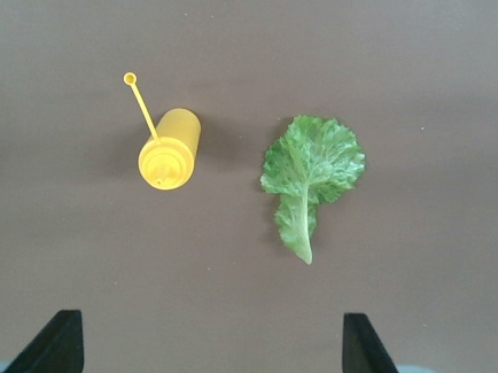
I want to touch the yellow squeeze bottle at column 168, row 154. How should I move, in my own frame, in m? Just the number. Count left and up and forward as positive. (0.051, 0.042, 0.209)
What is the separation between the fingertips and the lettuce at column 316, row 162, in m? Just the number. 0.365
